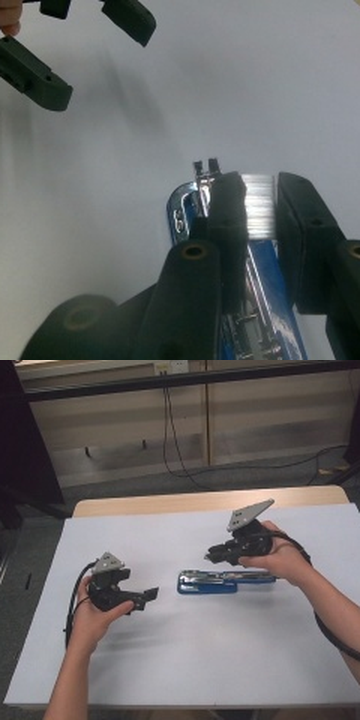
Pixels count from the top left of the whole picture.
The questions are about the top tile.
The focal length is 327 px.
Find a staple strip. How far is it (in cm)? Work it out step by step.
Location: (257, 204)
Edges: (257, 174), (259, 238)
Apparent size = sqrt((259 - 257)^2 + (238 - 174)^2) = 64 px
True size ≈ 1.9 cm
Distance = focal length * true size / apparent size = 327 * 1.9 / 64 = 9.7 cm
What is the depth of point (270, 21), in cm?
35.5
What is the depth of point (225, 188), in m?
0.09
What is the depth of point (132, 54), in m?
0.32
